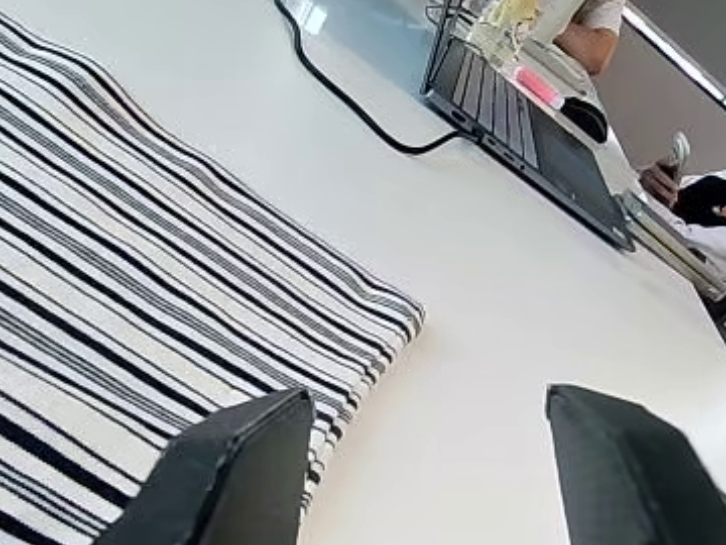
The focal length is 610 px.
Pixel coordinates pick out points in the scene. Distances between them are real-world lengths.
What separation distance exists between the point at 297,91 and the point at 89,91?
15.9cm

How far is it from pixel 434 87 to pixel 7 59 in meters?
0.372

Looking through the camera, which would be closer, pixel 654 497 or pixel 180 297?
pixel 654 497

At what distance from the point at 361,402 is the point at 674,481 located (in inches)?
6.45

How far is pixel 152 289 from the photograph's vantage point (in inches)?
8.31

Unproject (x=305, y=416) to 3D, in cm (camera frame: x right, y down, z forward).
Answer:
(-0.9, 2.4, 9.9)

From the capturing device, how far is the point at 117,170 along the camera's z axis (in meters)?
0.249

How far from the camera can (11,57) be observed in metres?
0.268

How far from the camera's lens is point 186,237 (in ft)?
0.794

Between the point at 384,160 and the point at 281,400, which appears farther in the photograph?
the point at 384,160

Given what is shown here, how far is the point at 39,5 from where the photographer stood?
0.308 m

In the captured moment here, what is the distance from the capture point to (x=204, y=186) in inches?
10.63

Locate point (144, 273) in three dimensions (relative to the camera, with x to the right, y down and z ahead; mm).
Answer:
(-71, 1, 214)

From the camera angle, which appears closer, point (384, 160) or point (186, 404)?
point (186, 404)

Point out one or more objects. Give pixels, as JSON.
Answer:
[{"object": "laptop", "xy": [503, 105]}, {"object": "black cable", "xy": [325, 81]}]

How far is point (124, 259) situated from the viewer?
214 mm

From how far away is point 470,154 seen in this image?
528 millimetres
